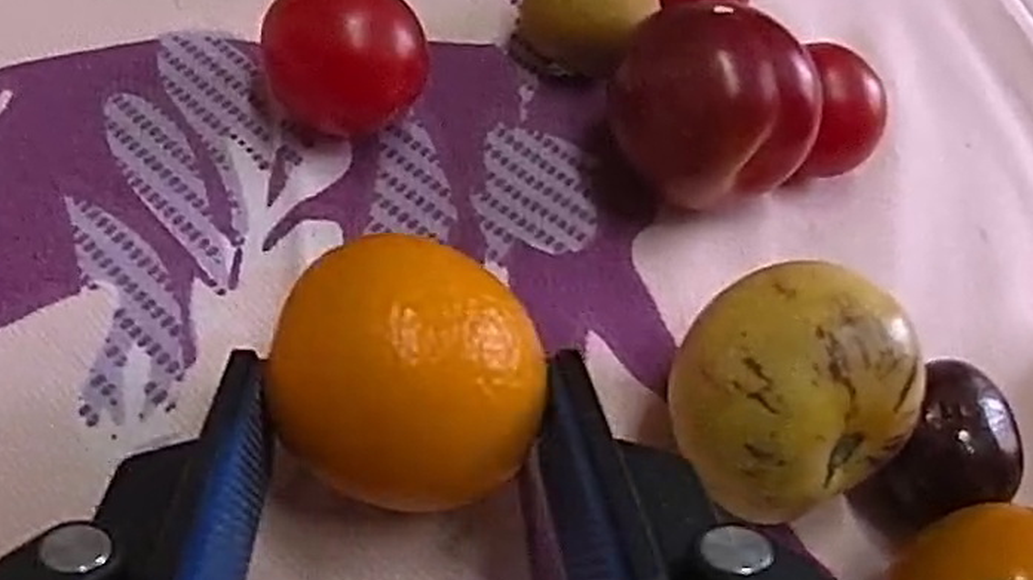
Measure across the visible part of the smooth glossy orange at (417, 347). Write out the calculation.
Actual size ≈ 3.4 cm
Edge pixels: (359, 501), (454, 250)
Size in pixels = √((454 − 359)² + (501 − 250)²) = 268 px
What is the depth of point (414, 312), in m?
0.109
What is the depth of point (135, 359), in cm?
13.5
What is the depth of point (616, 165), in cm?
18.0
